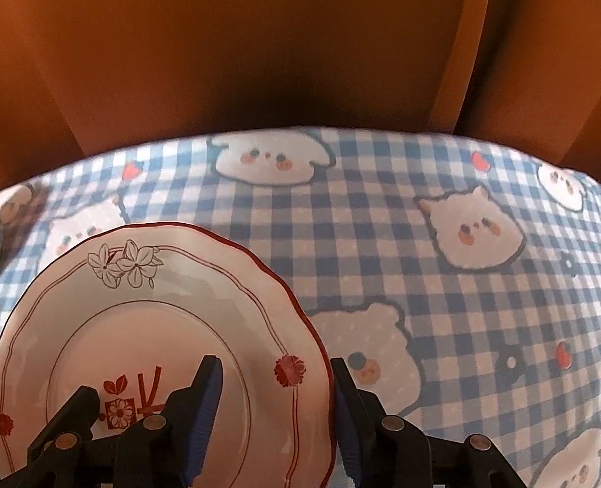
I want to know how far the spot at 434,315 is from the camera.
17.9 centimeters
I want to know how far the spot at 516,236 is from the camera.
22.0 centimeters
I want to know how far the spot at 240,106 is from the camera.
25.8 centimeters
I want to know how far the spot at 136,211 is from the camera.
22.7 centimeters
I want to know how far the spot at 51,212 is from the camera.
23.3 centimeters
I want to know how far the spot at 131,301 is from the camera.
13.1 centimeters
